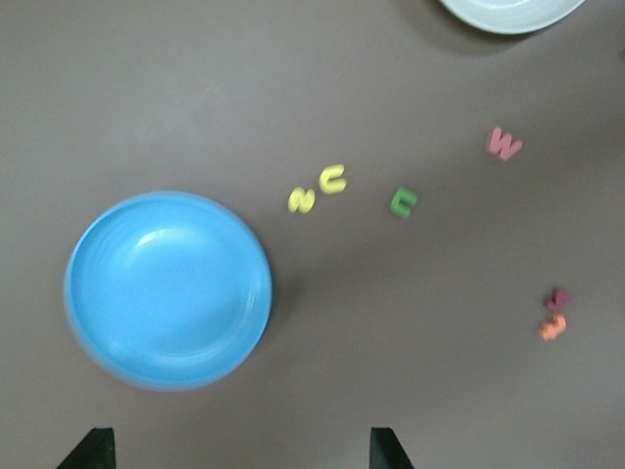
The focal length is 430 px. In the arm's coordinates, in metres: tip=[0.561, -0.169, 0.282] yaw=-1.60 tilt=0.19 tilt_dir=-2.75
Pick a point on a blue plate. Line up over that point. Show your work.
Blue plate: pixel (170, 289)
Where the gripper would land: (238, 262)
Offset right in the image ≈ -0.070 m
Offset up in the image ≈ -0.027 m
Image right, in the arm's axes = (cos(yaw), sin(yaw)) = (cos(-1.60), sin(-1.60)) = (-0.029, -1.000)
Image up, in the arm's axes = (-sin(yaw), cos(yaw)) = (1.000, -0.029)
Move = offset right × image right + offset up × image up = -0.070 × (-0.029, -1.000) + (-0.027) × (1.000, -0.029) = (-0.025, 0.071) m
Goal = tip + move = (0.561, -0.169) + (-0.025, 0.071) = (0.536, -0.098) m
Distance to move = √((-0.025)² + 0.071²) = 0.075 m
Lined up before moving (within 0.02 m)? 0.075 ≥ 0.02, so no
